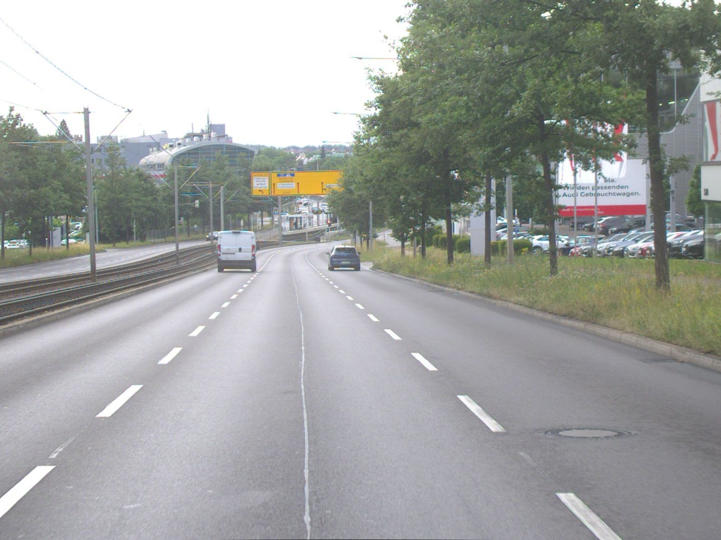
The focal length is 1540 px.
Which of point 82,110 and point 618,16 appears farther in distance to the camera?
point 82,110

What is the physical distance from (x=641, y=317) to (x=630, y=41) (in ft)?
15.2

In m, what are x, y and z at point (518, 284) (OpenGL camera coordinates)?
(4.13, -0.37, -40.35)

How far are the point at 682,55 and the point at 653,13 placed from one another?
2501 mm

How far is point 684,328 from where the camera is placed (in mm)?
21837

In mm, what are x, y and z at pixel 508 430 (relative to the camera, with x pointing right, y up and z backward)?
(1208, -1299, -12580)

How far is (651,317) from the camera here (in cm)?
2455

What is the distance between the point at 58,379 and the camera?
16957mm

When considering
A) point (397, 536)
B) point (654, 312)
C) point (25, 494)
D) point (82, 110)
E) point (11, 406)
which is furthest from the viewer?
point (82, 110)

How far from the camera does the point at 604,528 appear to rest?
27.4 feet

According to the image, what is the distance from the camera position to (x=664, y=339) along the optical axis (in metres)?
22.0

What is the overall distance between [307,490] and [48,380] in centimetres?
814

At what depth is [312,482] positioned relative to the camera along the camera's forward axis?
9688 mm

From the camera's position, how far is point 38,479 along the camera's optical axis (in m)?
9.85

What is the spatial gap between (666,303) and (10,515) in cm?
1825

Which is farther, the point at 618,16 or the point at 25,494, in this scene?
the point at 618,16

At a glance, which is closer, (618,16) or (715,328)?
(715,328)

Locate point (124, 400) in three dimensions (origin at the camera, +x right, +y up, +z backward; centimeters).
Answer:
(-229, -126, -1497)

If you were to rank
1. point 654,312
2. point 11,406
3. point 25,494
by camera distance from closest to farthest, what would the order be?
point 25,494, point 11,406, point 654,312

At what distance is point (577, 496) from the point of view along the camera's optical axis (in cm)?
940

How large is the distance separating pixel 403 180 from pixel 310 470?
2562 inches

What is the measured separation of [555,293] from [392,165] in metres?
42.0

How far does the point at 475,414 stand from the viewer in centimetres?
1366
